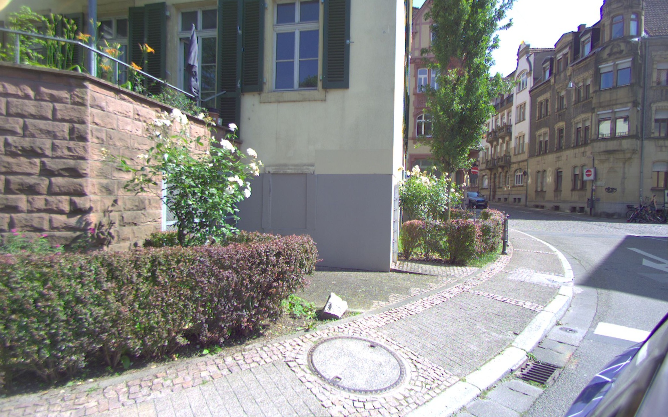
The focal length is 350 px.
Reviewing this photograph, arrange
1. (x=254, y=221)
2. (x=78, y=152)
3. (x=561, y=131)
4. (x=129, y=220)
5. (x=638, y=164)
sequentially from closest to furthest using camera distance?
1. (x=78, y=152)
2. (x=129, y=220)
3. (x=254, y=221)
4. (x=638, y=164)
5. (x=561, y=131)

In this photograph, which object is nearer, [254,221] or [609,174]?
[254,221]

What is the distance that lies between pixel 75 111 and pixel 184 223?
1646mm

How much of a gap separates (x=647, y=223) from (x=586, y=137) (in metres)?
10.4

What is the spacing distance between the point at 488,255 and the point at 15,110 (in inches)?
316

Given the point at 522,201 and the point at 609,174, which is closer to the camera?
the point at 609,174

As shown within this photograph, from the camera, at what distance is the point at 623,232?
15120 millimetres

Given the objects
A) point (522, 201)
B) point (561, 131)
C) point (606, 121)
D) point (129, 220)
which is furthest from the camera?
point (522, 201)

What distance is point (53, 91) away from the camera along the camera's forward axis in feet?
11.4

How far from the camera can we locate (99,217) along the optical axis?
148 inches

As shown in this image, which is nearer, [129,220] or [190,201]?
[190,201]

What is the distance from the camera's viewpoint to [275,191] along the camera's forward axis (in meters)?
6.70

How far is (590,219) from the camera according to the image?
72.8 feet

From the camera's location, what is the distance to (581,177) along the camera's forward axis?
27.8 m

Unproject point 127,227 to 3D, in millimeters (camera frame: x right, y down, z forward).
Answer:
(-2417, 260, 4140)

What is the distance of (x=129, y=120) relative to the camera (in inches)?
161

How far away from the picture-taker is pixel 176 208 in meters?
3.21

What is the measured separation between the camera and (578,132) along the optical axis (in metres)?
28.4

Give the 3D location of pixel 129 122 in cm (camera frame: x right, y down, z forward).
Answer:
(-239, -94, 413)

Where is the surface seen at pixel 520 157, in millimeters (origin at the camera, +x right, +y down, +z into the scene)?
(20976, -4962, 37979)

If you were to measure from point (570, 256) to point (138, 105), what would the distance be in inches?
410

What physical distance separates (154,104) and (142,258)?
6.39ft

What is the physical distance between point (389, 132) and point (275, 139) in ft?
7.13
